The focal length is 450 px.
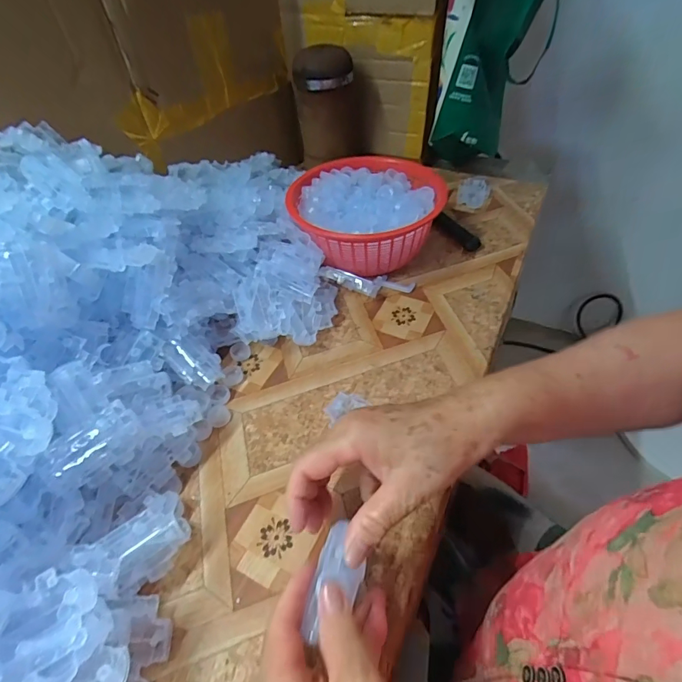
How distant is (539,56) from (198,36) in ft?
1.533

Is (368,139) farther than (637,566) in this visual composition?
Yes

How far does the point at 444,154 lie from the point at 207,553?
65.6 cm

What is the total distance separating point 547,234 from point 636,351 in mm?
951

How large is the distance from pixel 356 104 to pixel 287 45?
15.8 cm

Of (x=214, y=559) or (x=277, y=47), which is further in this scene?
(x=277, y=47)

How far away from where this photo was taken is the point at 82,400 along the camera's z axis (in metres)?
0.342

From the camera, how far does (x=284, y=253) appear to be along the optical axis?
51.4 centimetres

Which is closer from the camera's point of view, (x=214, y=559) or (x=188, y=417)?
(x=214, y=559)

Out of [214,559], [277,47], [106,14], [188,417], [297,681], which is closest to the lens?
[297,681]

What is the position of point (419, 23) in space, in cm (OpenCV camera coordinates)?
(11.6, -46.7, 66.2)

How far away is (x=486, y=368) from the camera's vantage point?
0.442 m

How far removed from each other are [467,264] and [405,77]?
1.162 feet

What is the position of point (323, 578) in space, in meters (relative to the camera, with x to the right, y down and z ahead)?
(-0.011, 0.141, 0.268)

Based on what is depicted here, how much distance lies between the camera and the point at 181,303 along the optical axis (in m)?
0.420

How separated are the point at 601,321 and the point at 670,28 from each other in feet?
2.690

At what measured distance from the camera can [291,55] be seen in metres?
0.742

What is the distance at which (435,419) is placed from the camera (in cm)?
28.1

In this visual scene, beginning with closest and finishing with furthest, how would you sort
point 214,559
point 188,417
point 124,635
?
point 124,635
point 214,559
point 188,417

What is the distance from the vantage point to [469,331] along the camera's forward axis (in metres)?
0.478

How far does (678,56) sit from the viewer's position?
84.5 cm

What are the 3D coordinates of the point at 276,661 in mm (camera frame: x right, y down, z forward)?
(-34, 167, 235)

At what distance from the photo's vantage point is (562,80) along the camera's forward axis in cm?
73.8
